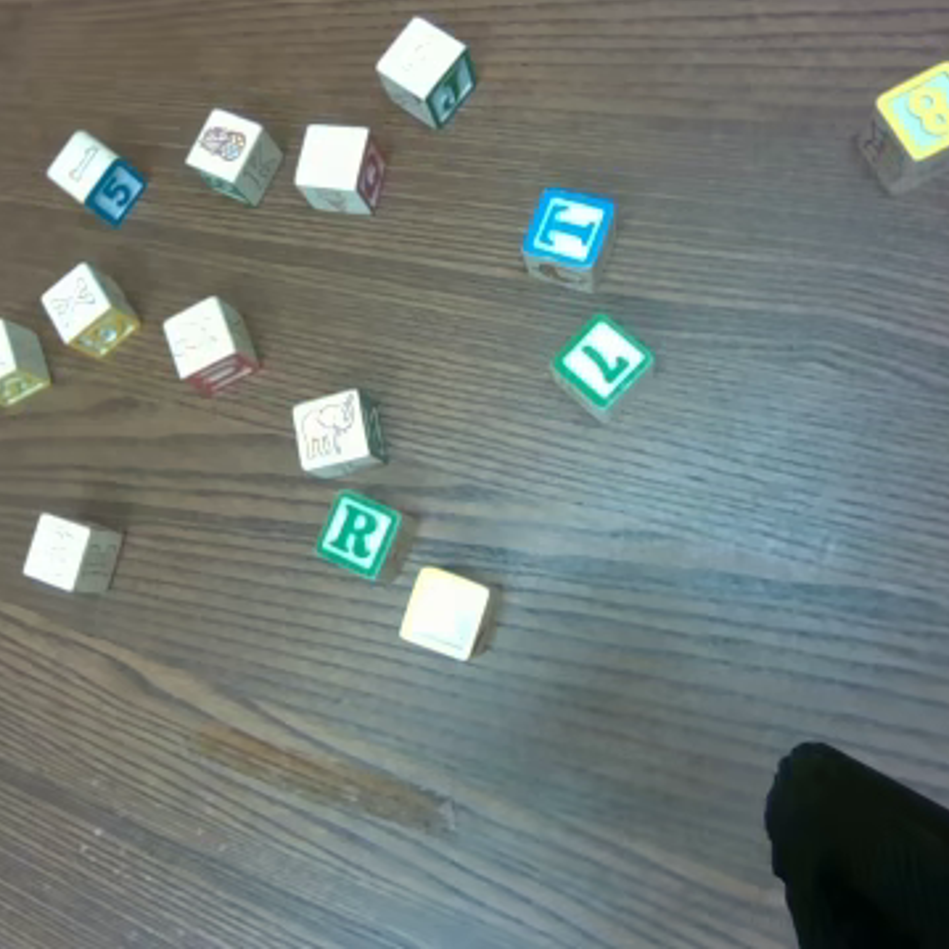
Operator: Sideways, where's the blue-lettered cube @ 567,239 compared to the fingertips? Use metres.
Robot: The lateral move that lines the hand up with the blue-lettered cube @ 567,239 is 0.081 metres right.
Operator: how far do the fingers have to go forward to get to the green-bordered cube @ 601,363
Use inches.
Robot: Along the tool axis, the green-bordered cube @ 601,363 sits beyond the tool tip by 9.9 inches.
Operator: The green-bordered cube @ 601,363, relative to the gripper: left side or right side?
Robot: To reach the green-bordered cube @ 601,363, the hand has to go right.
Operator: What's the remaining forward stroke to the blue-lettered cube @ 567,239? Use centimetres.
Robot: The forward distance from the fingertips along the approach axis to the blue-lettered cube @ 567,239 is 28.4 centimetres.
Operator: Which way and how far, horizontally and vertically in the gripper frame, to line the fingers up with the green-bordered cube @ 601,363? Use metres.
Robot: The in-plane displacement from the gripper axis to the green-bordered cube @ 601,363 amounts to 0.092 metres right and 0.031 metres down.
